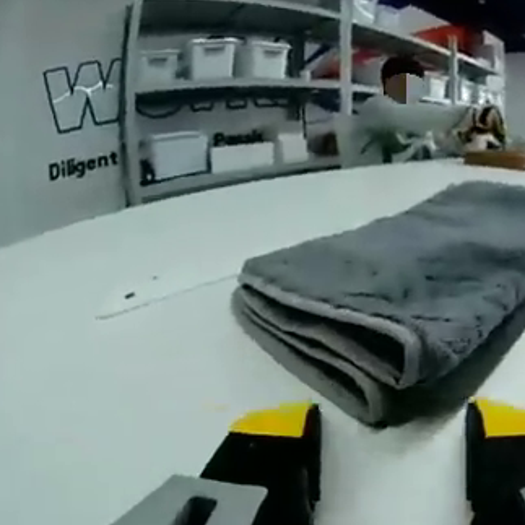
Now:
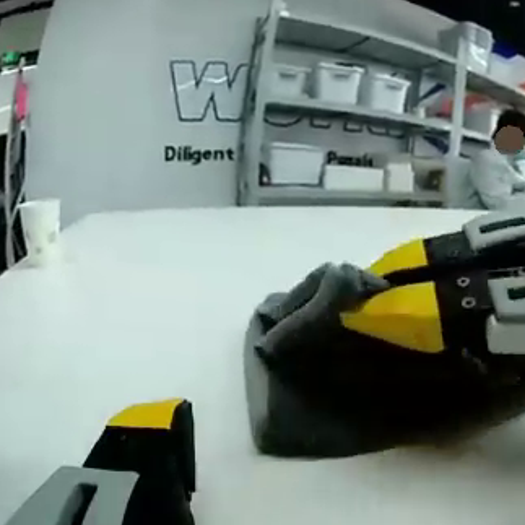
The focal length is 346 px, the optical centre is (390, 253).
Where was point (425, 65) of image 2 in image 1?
[306, 27]
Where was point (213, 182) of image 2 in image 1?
[99, 191]
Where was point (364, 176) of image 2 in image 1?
[254, 152]
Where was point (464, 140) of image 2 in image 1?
[355, 96]
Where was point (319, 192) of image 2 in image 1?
[207, 178]
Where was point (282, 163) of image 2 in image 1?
[165, 156]
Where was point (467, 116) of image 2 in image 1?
[356, 71]
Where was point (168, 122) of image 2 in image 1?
[48, 138]
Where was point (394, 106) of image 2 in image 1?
[276, 72]
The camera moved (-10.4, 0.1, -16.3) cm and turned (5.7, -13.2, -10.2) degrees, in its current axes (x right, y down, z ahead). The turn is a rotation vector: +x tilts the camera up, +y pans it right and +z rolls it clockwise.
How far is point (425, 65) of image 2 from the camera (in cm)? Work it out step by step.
In image 1: (306, 27)
Lens distortion: too large to triangulate
Estimated depth: about 267.8 cm
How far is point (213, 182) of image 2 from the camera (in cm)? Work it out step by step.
In image 1: (99, 191)
Lens distortion: too large to triangulate
Estimated depth: about 226.6 cm
